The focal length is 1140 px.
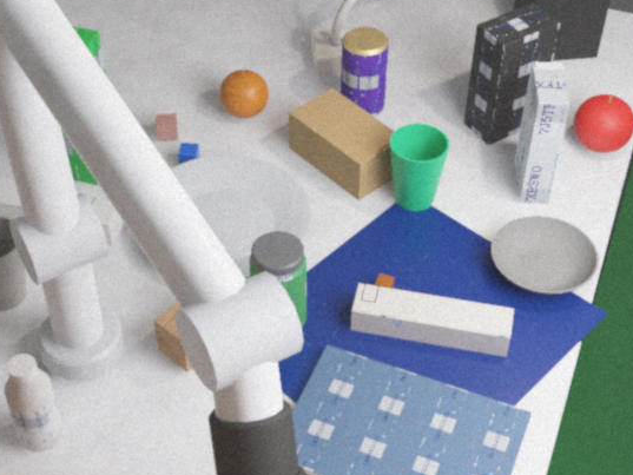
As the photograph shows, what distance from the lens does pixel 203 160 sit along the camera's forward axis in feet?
5.145

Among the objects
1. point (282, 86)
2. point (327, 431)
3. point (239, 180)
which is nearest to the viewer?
point (327, 431)

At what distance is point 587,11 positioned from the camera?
1706 mm

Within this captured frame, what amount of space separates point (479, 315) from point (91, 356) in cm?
45.9

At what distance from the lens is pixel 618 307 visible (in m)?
2.427

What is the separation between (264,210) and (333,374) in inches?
11.63

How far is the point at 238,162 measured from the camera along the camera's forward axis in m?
1.570

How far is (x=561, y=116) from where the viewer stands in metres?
1.436

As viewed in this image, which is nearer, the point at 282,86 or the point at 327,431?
the point at 327,431

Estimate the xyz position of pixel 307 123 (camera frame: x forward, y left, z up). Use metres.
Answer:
(1.557, 0.013, 0.157)

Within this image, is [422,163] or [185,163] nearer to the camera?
[422,163]

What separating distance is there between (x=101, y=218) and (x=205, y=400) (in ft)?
0.983

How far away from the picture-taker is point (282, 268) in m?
1.287

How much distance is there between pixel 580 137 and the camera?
159.5 centimetres

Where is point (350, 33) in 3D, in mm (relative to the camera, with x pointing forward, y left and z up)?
(1610, -48, 289)

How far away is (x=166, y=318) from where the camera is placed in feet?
4.340

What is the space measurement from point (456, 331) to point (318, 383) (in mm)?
175
